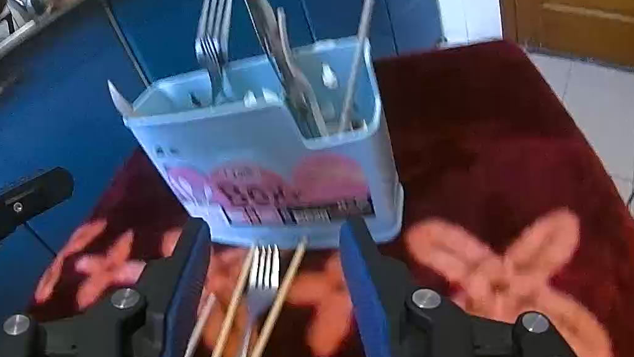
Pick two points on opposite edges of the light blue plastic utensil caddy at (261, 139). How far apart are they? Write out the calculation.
Real size ~ 15.3 cm
Opposite edges: (253, 58), (273, 243)
Size in pixels = sqrt((273 - 253)**2 + (243 - 58)**2) = 186 px
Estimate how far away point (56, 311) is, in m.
0.309
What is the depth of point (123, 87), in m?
0.722
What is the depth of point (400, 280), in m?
0.086
